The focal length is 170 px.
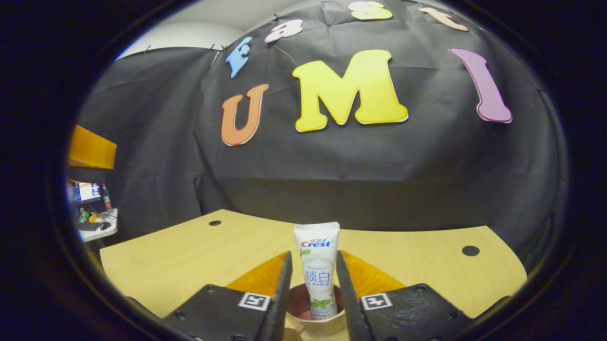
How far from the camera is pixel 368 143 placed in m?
0.438

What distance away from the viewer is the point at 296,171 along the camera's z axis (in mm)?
538

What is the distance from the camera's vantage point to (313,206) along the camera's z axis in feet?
1.683

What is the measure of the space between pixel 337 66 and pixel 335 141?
312 mm

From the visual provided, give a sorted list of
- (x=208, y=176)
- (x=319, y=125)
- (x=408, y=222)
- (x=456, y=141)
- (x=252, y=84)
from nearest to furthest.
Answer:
(x=456, y=141) < (x=408, y=222) < (x=319, y=125) < (x=252, y=84) < (x=208, y=176)

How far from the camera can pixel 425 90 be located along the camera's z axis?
331 millimetres

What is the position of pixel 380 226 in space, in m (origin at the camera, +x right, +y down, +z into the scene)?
(0.221, 0.182, 0.422)

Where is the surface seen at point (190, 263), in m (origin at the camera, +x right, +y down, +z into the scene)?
(-0.287, 0.250, 0.281)

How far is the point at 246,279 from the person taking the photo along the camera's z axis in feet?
0.271

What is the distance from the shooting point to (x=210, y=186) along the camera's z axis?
31.73 inches

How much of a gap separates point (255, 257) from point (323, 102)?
1.757 feet

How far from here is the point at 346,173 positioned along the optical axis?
1.524 feet

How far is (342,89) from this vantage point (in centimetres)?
46.6

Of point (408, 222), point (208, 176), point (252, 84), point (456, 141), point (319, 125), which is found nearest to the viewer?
point (456, 141)

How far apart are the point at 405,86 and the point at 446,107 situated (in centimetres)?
13.8

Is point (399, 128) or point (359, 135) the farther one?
point (359, 135)

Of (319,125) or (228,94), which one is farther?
(228,94)

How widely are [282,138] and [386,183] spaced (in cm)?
37.2

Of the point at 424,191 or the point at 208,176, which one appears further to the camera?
the point at 208,176

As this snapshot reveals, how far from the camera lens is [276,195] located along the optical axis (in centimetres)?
57.6

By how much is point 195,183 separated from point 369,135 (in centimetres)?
99.3

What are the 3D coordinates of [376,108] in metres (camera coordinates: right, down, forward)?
(0.202, -0.204, 0.420)

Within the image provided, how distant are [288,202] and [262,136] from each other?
291 millimetres
